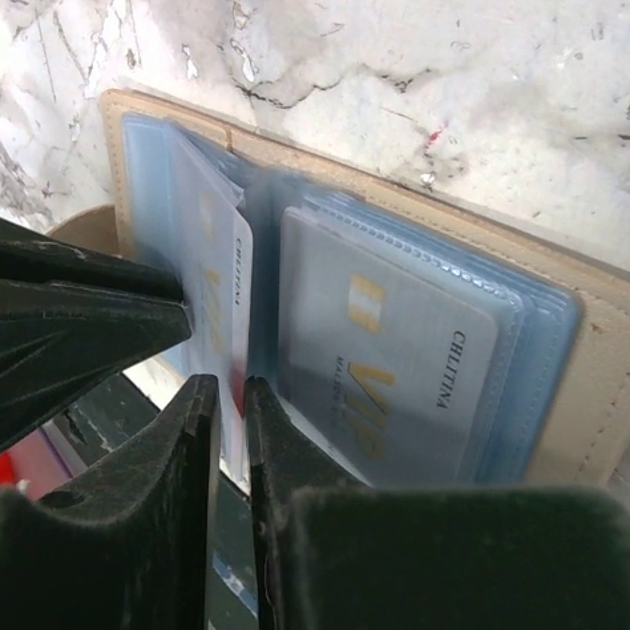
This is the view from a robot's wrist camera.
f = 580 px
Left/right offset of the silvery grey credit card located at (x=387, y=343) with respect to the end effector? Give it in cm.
Close to 3.2 centimeters right.

